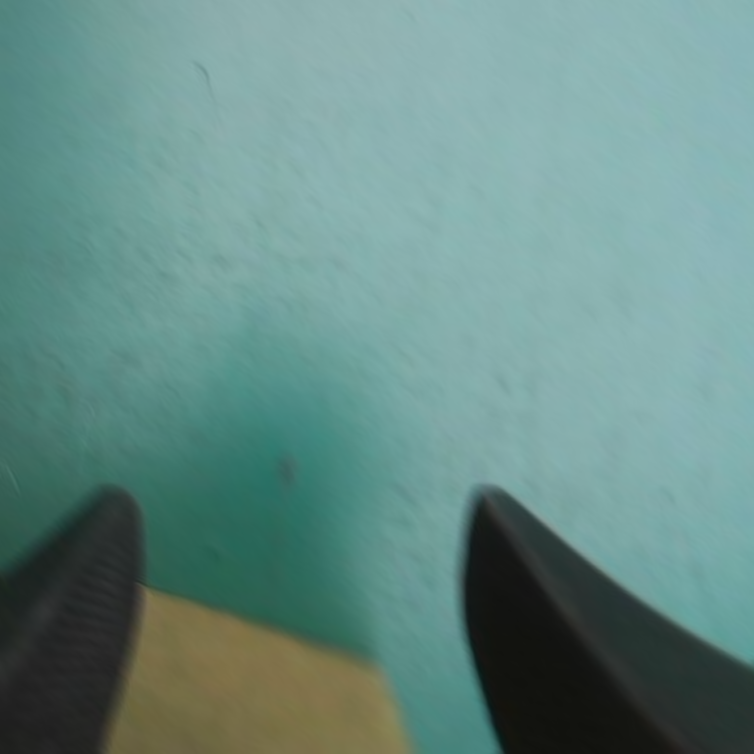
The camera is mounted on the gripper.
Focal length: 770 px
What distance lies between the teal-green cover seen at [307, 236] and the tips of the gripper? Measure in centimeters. 16.7
